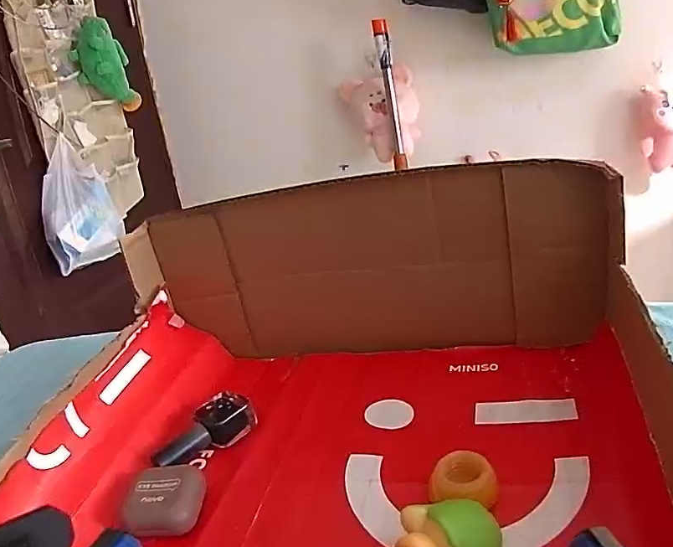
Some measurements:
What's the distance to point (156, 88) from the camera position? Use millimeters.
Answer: Approximately 1461 millimeters.
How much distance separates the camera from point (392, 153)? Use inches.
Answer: It's 51.0 inches away.
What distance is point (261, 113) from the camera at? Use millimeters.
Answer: It's 1425 millimeters away.
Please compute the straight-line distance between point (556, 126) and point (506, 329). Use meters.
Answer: Somewhere around 1.087 meters.
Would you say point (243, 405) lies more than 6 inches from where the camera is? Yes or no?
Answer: yes
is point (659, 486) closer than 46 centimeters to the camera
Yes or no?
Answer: yes
